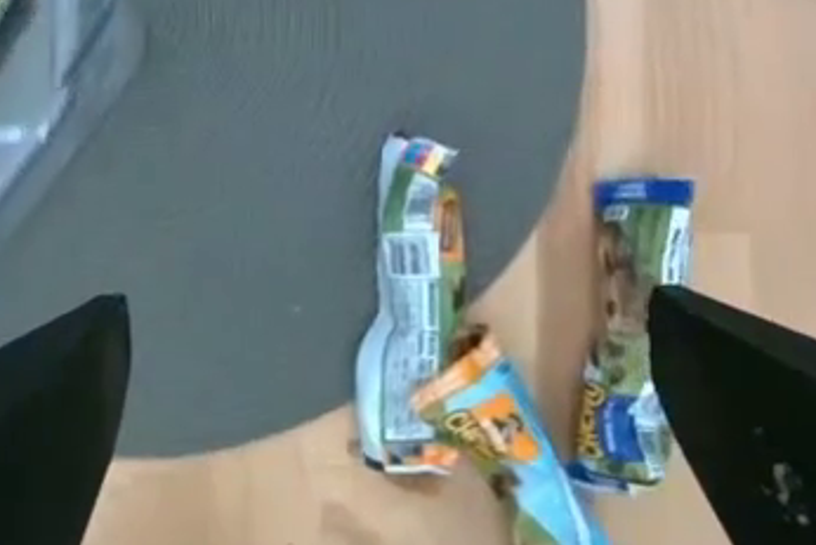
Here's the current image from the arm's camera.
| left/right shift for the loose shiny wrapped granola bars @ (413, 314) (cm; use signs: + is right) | +2.9 |
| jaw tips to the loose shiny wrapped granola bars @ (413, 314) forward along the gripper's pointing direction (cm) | 17.1 |
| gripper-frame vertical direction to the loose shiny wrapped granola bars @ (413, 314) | down |
